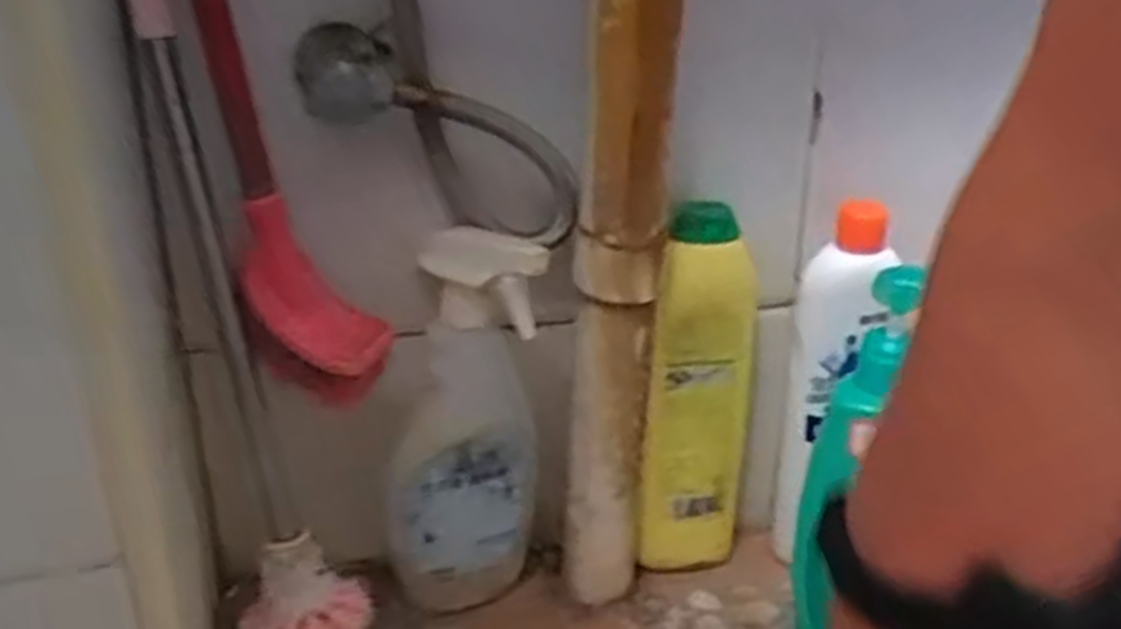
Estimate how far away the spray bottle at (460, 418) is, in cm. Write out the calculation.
Endpoints: (489, 230), (443, 612)
True size ≈ 23.5 cm
Size in pixels = sqrt((489 - 443)^2 + (612 - 230)^2) = 385 px
Focal length ≈ 1090 px
Distance from the camera = focal length * true size / size in pixels = 1090 * 23.5 / 385 = 66.5 cm
